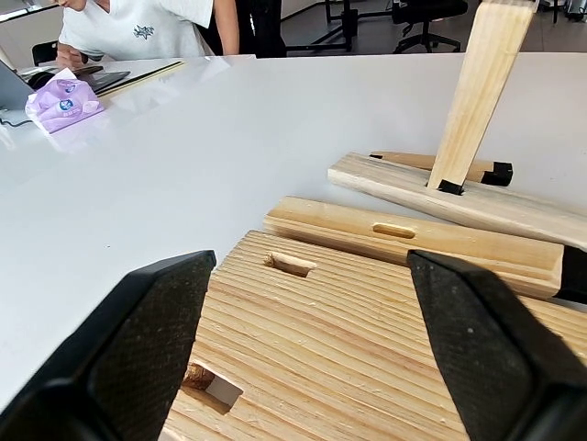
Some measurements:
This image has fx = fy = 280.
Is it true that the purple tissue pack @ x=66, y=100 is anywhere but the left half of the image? No.
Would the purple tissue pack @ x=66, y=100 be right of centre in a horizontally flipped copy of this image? Yes.
